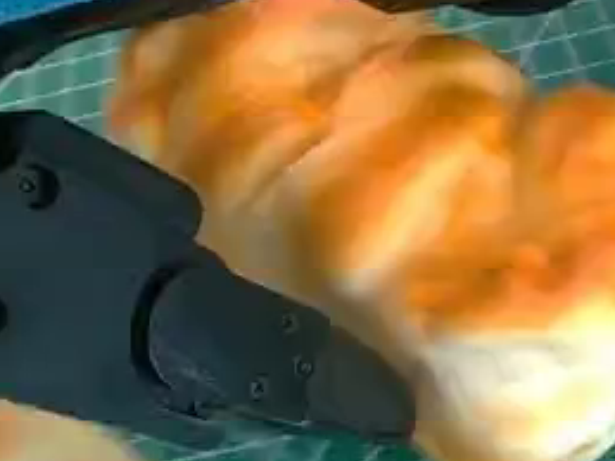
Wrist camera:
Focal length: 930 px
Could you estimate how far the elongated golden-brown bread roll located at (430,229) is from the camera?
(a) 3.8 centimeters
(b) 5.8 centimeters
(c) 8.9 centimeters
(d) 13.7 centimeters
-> d
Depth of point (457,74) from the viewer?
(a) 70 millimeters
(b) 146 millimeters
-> b
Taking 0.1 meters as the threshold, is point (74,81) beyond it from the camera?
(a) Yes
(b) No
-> a
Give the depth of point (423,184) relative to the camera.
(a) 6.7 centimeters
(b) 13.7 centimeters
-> b
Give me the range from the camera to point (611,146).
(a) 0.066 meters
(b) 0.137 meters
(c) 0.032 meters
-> b
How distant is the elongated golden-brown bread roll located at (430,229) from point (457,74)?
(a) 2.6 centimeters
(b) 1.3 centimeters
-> a
